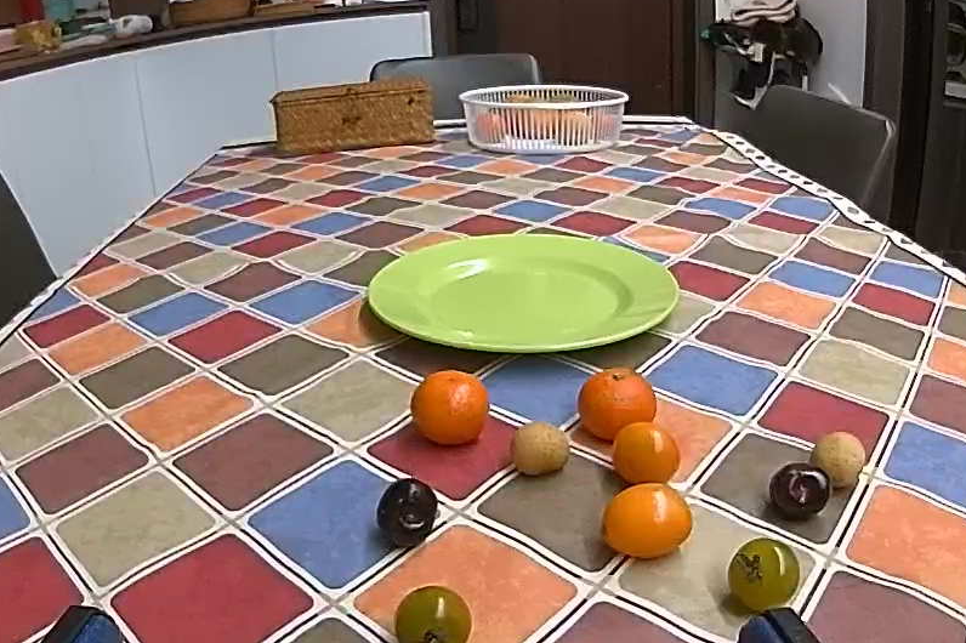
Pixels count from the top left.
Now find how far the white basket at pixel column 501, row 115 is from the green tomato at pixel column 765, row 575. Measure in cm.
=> 87.9 cm
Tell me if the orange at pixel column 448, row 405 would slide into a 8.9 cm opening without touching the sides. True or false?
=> True
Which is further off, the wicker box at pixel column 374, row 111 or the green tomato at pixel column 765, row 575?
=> The wicker box
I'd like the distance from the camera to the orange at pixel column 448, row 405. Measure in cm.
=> 36.4 cm
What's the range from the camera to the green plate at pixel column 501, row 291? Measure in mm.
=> 543 mm
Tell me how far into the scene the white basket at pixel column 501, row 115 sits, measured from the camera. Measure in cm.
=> 99.6 cm
